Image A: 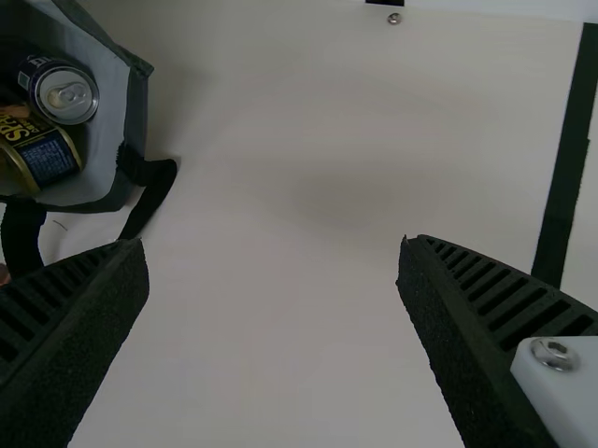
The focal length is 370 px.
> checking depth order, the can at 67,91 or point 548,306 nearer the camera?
point 548,306
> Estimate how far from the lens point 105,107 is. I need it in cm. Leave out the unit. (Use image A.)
35.1
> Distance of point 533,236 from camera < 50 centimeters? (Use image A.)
Yes
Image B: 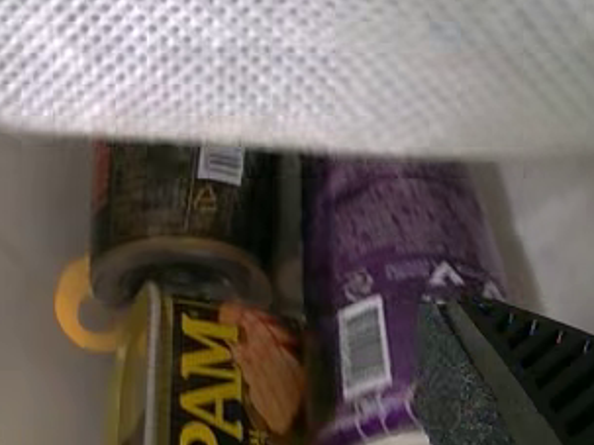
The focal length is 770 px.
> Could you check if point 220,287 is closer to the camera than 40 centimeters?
Yes
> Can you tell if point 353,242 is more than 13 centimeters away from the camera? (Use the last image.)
Yes
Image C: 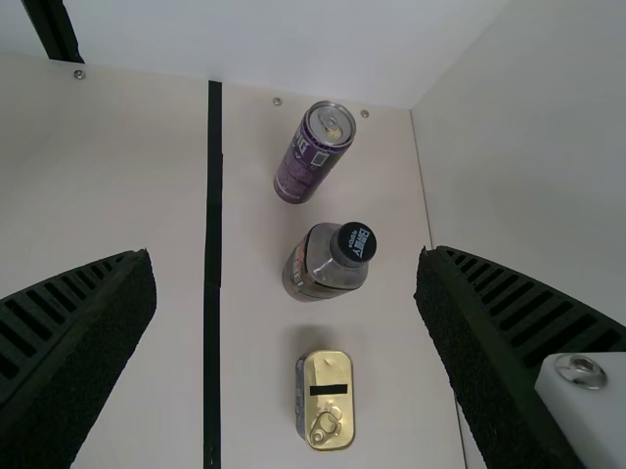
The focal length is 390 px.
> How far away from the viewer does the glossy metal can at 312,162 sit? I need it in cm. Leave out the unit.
41.2
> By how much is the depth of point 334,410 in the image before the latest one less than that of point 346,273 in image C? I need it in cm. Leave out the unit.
16.8
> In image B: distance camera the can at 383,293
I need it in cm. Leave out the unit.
20.6
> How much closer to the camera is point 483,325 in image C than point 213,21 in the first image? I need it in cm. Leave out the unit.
33.3
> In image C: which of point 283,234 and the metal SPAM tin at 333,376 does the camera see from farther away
point 283,234
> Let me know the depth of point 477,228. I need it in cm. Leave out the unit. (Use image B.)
23.1
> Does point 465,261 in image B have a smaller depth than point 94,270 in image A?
No
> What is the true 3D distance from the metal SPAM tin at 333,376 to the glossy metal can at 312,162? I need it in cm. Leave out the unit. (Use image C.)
23.4
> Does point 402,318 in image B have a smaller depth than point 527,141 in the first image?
Yes
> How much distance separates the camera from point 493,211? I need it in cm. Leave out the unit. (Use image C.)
46.4
